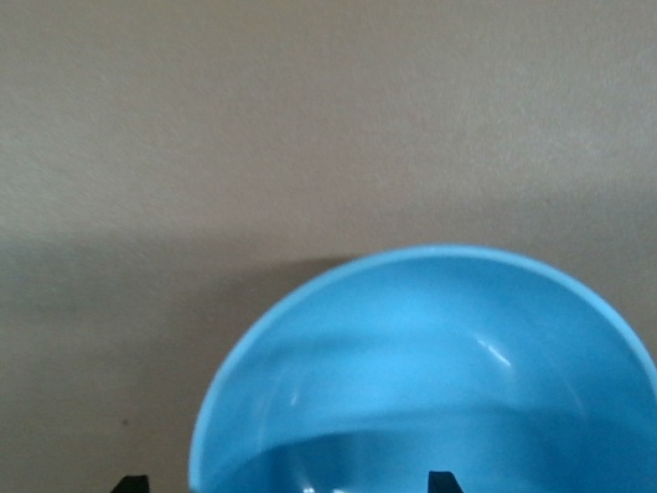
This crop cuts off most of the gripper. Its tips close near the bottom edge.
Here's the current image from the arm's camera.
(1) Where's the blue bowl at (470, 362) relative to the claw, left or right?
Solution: right
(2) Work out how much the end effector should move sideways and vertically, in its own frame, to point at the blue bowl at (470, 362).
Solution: 65mm right, 39mm up
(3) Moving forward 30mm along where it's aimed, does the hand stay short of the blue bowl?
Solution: no
